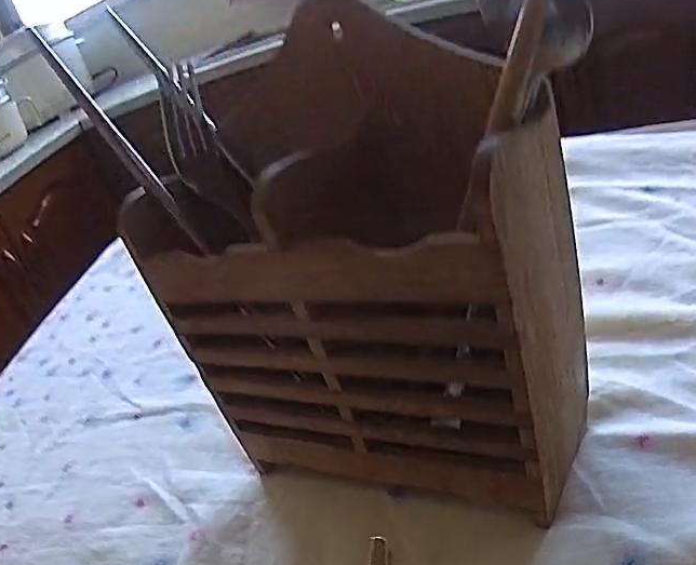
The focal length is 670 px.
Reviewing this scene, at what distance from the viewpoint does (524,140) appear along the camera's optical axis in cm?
18.2

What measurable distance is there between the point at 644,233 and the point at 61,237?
133.8 centimetres

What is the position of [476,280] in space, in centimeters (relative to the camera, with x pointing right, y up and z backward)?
(3.5, 0.1, -18.0)

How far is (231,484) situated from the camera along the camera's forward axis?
0.973 feet

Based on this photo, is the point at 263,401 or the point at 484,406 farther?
the point at 263,401

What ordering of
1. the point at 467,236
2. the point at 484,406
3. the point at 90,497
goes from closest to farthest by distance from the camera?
the point at 467,236 < the point at 484,406 < the point at 90,497

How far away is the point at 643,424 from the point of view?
250mm

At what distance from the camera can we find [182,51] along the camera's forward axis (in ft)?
6.383

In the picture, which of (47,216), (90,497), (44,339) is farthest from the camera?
(47,216)

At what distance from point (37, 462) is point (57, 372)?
10.9cm

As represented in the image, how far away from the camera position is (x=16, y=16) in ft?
7.057

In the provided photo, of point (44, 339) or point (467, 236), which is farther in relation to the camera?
point (44, 339)

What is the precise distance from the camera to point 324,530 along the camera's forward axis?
0.834 feet

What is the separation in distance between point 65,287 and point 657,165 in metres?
1.299

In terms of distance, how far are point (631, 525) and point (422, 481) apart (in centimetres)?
8.2

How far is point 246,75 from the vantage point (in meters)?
1.372

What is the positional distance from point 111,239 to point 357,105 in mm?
1460

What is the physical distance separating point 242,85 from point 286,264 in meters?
1.262

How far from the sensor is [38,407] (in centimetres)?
42.9

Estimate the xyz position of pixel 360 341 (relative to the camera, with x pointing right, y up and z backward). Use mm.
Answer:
(4, -20, -221)

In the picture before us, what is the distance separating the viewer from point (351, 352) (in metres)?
0.224

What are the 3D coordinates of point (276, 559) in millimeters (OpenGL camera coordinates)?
(-29, -110, -249)

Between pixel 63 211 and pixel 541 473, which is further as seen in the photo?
pixel 63 211
